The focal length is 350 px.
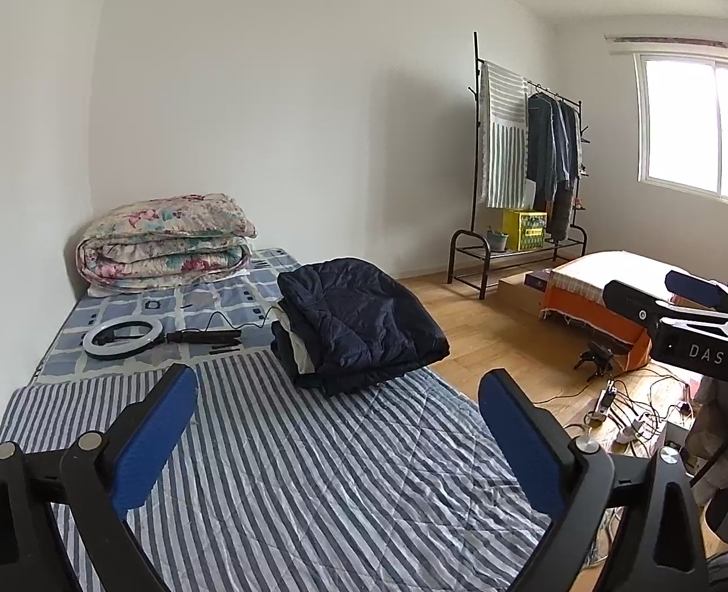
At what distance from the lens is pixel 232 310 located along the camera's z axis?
3.497 ft

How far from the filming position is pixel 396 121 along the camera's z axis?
76.29 inches

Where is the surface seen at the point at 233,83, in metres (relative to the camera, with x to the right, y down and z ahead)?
(-0.641, -1.066, 1.424)

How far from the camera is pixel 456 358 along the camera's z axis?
4.645ft

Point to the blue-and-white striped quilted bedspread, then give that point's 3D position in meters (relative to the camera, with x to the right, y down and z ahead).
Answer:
(311, 473), at (-0.076, 0.281, 0.496)

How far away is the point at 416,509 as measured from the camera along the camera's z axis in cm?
43.5

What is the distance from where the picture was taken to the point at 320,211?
75.33 inches

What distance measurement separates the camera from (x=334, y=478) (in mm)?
487

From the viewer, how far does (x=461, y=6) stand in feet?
6.105

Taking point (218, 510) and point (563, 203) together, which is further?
point (563, 203)

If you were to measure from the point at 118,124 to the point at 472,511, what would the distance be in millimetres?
1913

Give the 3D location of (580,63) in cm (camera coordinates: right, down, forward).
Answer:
(219.1, -217.4, 232.5)

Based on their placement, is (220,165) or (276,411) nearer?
(276,411)

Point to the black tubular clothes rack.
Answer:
(477, 141)

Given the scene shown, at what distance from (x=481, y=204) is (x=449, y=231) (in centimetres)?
32.9

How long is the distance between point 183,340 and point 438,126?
2014mm

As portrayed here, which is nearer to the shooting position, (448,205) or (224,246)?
(224,246)

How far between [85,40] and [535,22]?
3.574 m

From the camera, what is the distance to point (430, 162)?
2151 mm
